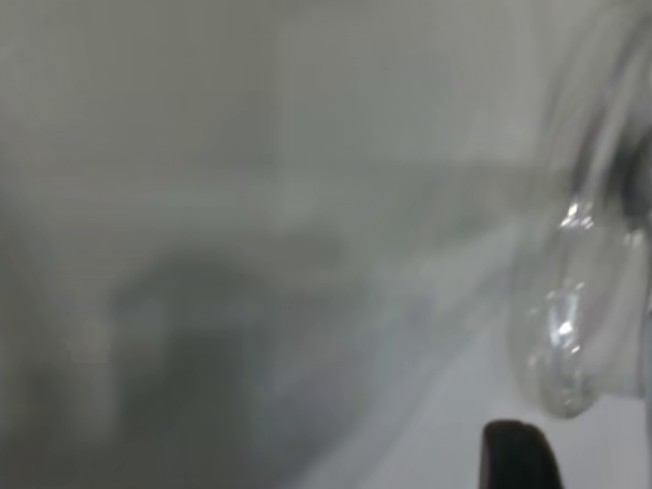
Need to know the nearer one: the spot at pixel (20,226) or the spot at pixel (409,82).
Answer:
The spot at pixel (20,226)
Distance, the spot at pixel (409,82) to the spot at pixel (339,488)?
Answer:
6.0cm
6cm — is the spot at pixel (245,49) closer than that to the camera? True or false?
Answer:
False
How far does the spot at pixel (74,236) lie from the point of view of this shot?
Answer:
8.4cm
